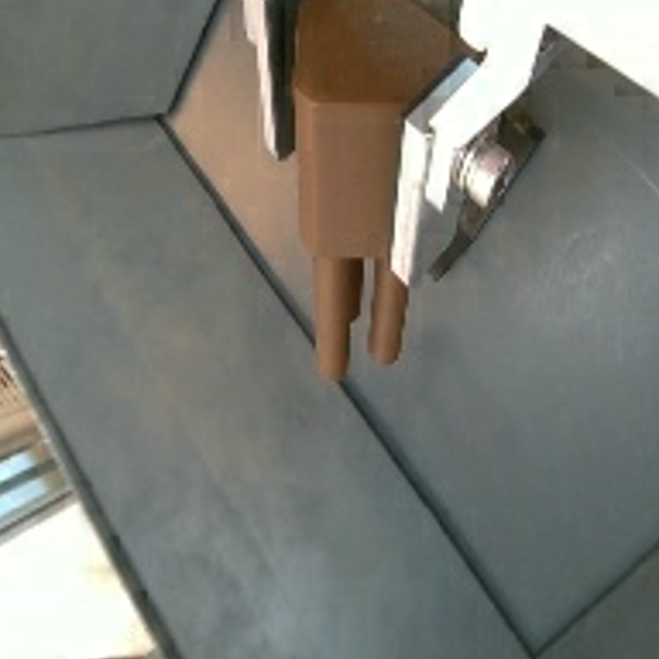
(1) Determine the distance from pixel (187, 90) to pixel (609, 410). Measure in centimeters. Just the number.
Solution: 43.2
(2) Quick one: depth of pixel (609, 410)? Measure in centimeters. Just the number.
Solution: 38.4
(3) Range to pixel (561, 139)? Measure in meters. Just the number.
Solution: 0.374
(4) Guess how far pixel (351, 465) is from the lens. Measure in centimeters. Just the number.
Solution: 45.6
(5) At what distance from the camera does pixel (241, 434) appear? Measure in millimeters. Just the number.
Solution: 457
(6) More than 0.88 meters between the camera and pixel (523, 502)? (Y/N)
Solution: N
